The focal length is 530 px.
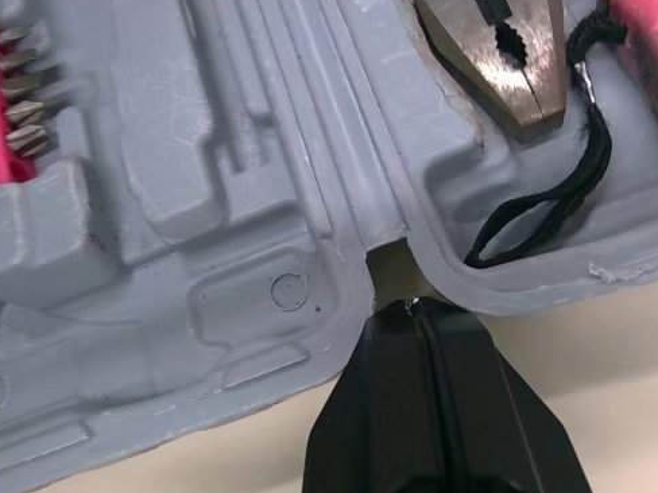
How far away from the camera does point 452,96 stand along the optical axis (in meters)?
0.099

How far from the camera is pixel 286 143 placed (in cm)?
10.4

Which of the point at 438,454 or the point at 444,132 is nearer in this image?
the point at 438,454

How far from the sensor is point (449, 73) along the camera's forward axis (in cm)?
11.3

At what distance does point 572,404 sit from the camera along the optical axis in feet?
0.318

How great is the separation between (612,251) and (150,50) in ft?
0.339

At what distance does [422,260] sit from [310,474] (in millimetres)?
42

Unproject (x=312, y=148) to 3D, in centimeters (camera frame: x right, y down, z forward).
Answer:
(-0.3, -1.9, 10.2)

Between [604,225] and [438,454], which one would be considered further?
[604,225]

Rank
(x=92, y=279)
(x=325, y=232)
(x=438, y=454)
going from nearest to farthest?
(x=438, y=454) < (x=325, y=232) < (x=92, y=279)

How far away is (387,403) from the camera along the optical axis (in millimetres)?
64

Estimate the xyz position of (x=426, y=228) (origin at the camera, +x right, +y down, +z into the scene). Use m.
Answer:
(0.017, -0.003, 0.092)

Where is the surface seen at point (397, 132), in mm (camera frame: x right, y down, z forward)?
(13, -21, 98)

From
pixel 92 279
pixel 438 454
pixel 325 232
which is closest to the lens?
pixel 438 454

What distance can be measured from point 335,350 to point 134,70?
0.077m

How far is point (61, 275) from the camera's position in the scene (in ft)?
0.377

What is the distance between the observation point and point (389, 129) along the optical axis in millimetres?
99

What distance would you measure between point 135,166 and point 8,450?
60 millimetres

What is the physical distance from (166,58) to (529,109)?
7.7 cm

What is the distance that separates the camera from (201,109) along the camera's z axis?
0.370ft

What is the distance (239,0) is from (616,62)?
81mm

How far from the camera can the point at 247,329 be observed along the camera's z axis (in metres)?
0.108

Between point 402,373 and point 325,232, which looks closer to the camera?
point 402,373
